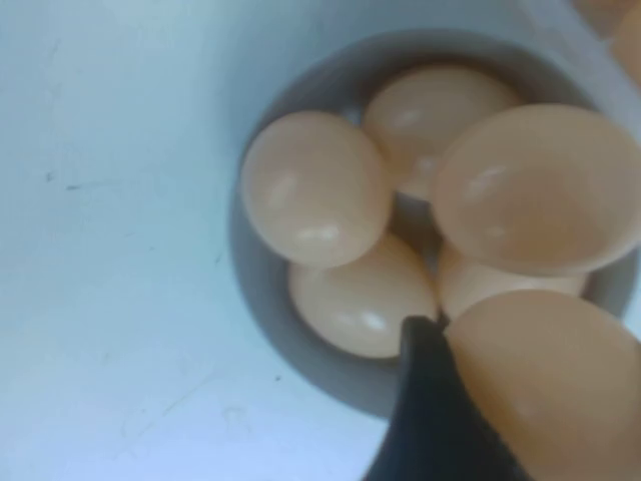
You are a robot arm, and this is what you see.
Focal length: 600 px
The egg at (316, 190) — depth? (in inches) 6.4 inches
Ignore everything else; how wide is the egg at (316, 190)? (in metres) 0.041 metres
